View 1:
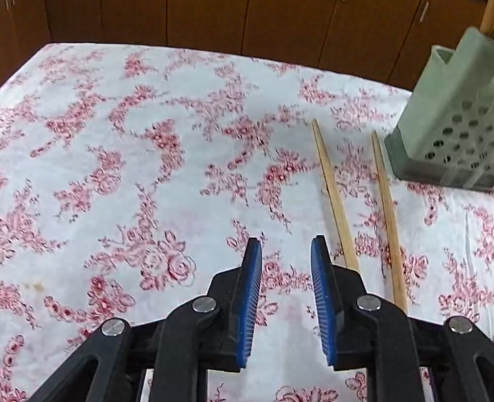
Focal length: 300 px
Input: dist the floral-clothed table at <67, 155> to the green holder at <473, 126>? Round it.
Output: ~13 inches
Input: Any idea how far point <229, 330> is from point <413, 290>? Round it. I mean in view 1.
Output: ~6 inches
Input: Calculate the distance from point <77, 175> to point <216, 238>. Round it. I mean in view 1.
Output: ~5 inches
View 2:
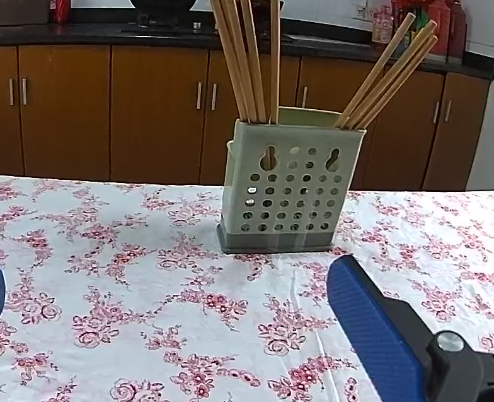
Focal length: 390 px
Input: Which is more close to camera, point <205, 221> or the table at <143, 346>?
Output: The table at <143, 346>
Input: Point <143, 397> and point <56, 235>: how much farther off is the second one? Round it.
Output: ~6 inches
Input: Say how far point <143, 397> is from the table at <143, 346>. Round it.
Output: ~2 inches
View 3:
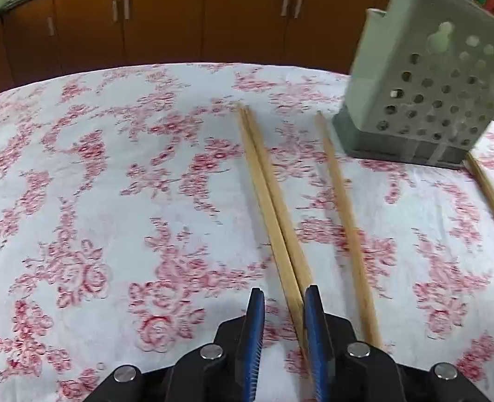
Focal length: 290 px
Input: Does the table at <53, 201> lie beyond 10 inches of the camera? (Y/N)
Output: N
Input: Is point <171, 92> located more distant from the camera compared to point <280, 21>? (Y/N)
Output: N
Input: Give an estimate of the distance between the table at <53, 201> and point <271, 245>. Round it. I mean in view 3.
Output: ~6 inches
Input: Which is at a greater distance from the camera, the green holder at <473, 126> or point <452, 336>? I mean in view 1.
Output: The green holder at <473, 126>
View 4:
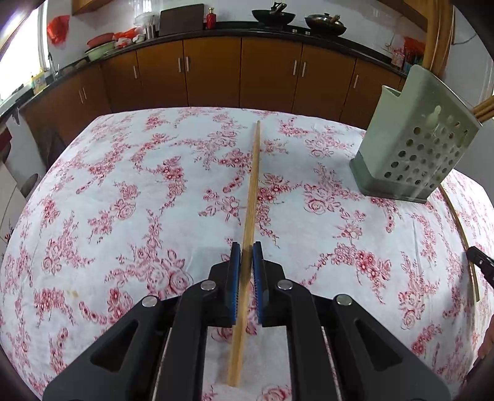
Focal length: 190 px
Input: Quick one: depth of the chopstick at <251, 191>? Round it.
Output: ~6 inches
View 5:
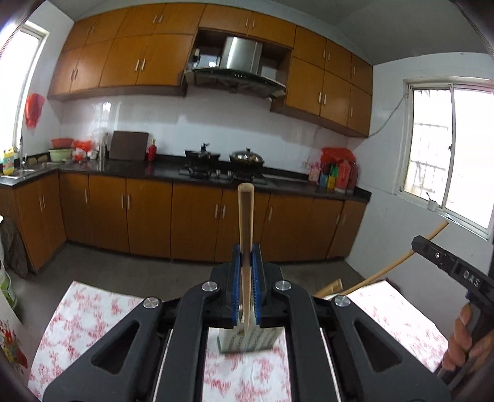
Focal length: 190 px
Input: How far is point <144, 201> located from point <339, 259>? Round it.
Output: ~84 inches
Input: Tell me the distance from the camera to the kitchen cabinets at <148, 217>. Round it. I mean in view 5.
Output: ~52 inches
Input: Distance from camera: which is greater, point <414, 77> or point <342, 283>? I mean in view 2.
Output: Point <414, 77>
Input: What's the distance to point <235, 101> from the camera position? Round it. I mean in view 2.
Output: ~59 inches
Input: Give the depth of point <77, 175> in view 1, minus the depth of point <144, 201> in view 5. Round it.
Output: -43 inches
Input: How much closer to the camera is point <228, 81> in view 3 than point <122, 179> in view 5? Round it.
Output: 37 inches
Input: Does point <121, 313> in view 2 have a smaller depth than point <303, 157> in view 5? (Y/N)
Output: Y
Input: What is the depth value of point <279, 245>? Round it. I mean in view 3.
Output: ~6 inches
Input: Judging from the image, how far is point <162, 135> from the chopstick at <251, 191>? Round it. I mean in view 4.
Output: ~6 inches
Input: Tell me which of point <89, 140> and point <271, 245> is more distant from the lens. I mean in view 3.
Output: Point <89, 140>
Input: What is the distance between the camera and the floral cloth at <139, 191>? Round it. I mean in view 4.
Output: ~6 inches
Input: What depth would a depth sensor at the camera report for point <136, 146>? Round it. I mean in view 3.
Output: ~8 inches
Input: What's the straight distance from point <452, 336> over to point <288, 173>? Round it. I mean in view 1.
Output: ~7 inches
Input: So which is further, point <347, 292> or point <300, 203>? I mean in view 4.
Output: Point <300, 203>
